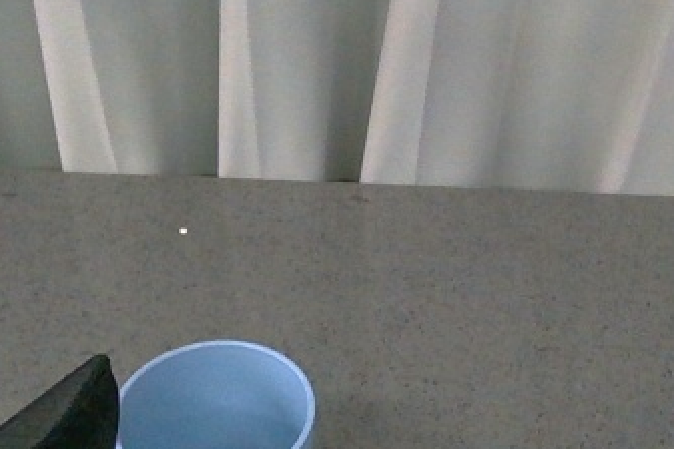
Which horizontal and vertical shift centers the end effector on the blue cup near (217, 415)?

Left 7.7 cm, down 18.6 cm.

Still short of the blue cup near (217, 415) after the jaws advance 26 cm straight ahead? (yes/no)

No.

